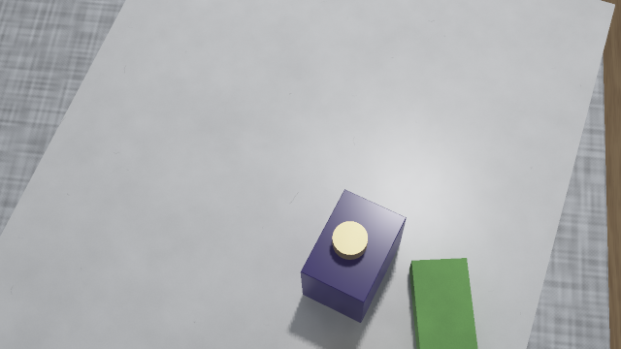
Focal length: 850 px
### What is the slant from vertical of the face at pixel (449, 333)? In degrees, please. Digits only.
90

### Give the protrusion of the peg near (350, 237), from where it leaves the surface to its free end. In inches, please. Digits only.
0.4

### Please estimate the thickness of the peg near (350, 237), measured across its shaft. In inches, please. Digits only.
1.0

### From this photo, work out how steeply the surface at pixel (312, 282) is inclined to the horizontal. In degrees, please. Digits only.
89

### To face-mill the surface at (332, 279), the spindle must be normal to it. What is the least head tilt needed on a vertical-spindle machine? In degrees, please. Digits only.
1

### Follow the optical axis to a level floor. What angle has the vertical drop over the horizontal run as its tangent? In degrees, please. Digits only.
66

